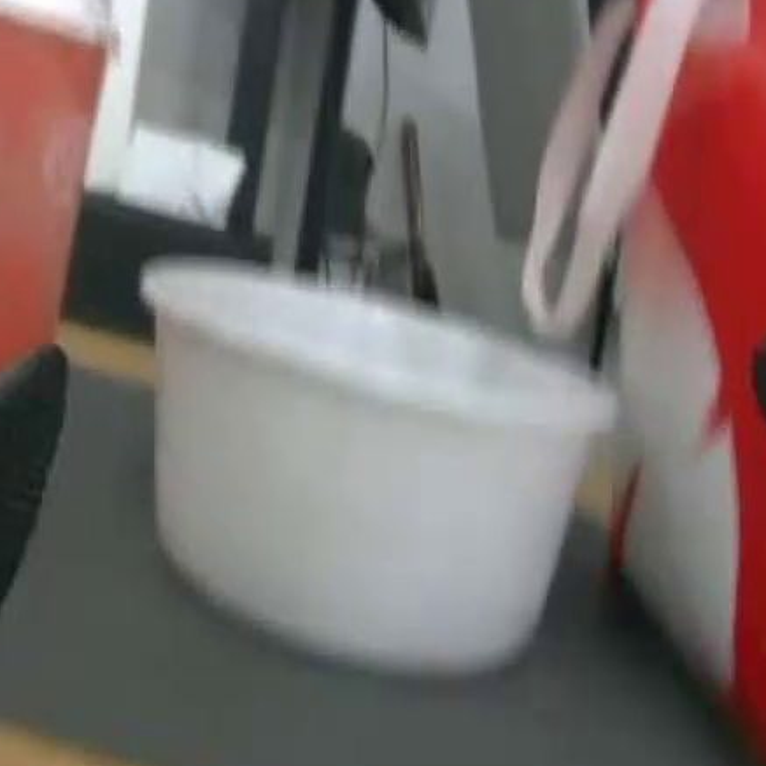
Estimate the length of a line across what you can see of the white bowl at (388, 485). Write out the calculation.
Real span ≈ 18.6 cm
Edges: (154, 416), (563, 537)
Apparent span = √((563 - 154)² + (537 - 416)²) = 427 px
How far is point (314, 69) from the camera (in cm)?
142.3
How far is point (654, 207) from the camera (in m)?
0.360
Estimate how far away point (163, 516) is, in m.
0.385
